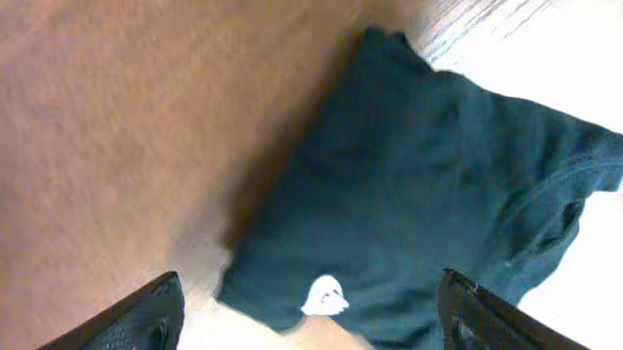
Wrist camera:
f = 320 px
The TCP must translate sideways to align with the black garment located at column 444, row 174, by 7.0cm right.
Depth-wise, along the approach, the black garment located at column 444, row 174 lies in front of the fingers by 7.9cm.
